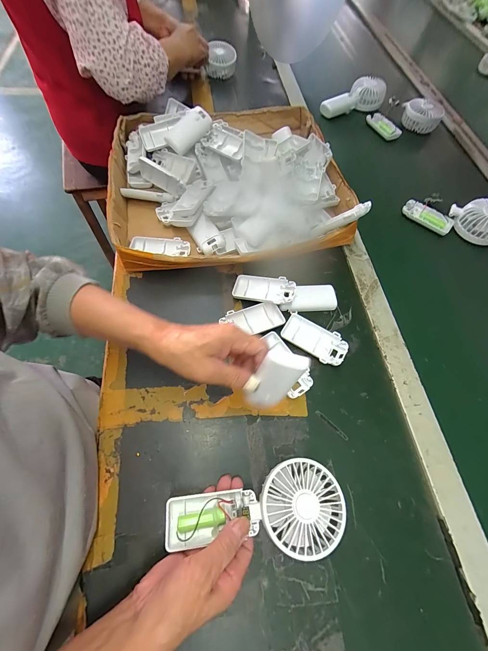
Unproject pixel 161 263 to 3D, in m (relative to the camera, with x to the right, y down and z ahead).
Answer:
(-0.126, -0.095, 0.419)

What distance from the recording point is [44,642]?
0.724ft

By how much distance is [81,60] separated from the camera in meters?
0.49

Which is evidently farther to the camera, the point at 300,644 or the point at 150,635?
the point at 300,644

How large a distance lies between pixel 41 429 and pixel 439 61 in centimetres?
193.5

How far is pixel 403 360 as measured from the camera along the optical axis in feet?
1.31

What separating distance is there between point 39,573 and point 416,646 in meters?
0.36

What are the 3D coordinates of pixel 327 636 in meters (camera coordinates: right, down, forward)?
(0.083, 0.309, 0.272)

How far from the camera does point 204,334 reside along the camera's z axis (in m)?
0.28

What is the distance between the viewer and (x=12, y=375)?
0.794ft

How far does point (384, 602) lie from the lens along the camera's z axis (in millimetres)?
286

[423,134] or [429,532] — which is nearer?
[429,532]

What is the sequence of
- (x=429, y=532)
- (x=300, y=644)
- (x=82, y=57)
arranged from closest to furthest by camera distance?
1. (x=300, y=644)
2. (x=429, y=532)
3. (x=82, y=57)

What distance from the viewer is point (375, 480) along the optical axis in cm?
34.0

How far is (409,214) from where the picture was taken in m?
0.55

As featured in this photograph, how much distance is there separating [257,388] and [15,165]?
6.071ft

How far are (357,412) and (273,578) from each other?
0.21 m

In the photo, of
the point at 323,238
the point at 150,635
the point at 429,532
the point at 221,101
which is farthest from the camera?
the point at 221,101

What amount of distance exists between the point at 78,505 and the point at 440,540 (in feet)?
1.28

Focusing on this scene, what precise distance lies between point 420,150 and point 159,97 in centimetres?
63.5

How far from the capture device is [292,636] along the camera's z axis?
0.27m

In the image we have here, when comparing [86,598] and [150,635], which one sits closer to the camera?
[150,635]

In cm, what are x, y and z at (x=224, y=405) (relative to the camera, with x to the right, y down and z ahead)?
(-2.5, 10.7, 36.4)
